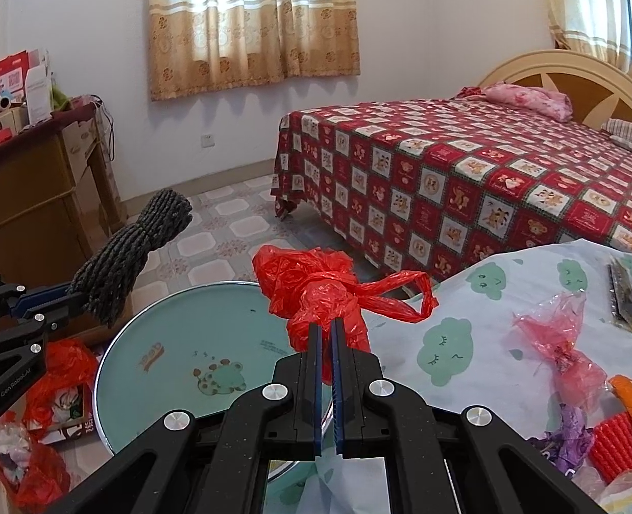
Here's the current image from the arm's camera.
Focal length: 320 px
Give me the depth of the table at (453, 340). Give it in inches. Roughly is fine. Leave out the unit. 9
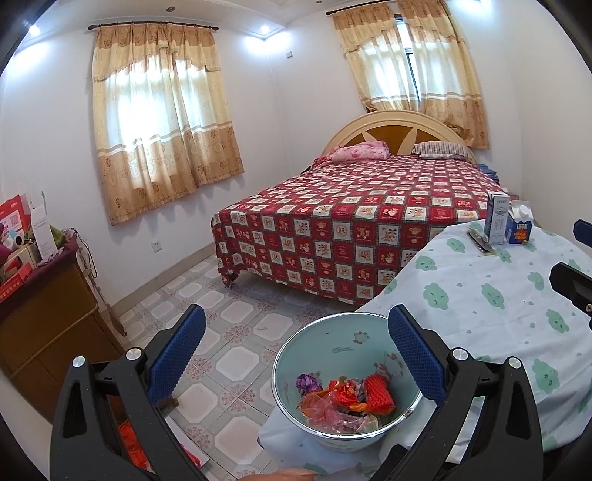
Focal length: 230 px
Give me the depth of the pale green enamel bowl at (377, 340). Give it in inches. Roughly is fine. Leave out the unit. 14
